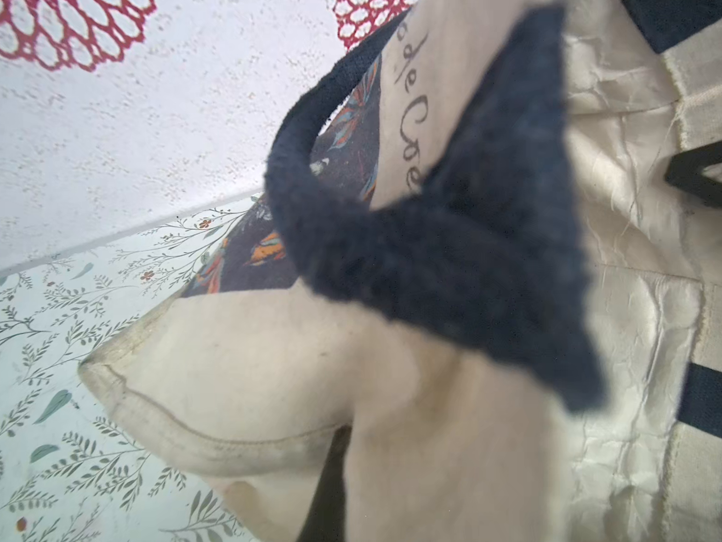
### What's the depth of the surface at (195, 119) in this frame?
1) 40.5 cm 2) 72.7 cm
1) 40.5 cm

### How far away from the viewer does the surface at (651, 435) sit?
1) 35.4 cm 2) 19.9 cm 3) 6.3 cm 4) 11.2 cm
2) 19.9 cm

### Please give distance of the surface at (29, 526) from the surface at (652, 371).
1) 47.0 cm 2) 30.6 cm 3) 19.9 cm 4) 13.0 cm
1) 47.0 cm

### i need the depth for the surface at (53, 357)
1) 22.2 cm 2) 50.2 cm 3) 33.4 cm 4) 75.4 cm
3) 33.4 cm

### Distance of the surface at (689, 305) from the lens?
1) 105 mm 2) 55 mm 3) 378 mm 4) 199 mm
4) 199 mm

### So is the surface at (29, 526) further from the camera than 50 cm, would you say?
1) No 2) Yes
1) No

